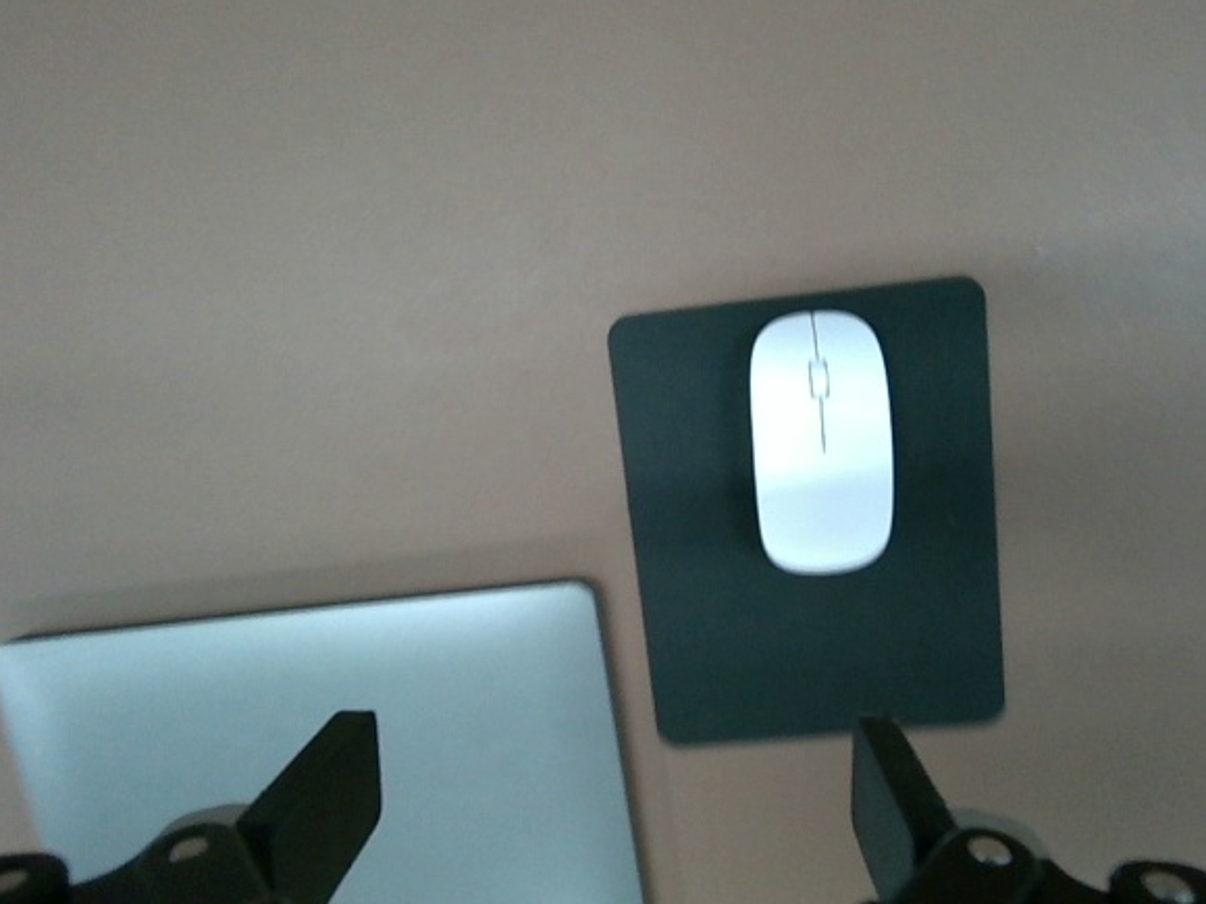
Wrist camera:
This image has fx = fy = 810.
1. If you index the photo as a matrix with rows counted from the top, does the white mouse at 822,452 sit in an earlier row than the silver laptop at 144,724?
1) yes
2) no
1)
2. Is the silver laptop at 144,724 lost if only the left half of the frame is kept?
1) no
2) yes
1)
3. Which of the white mouse at 822,452 or the silver laptop at 144,724 has the larger y coordinate if y increases upward in the image?
1) the silver laptop
2) the white mouse
2)
4. To stack the white mouse at 822,452 on top of the silver laptop at 144,724, which way across the picture must the white mouse at 822,452 be moved, right or left?
1) right
2) left
2)
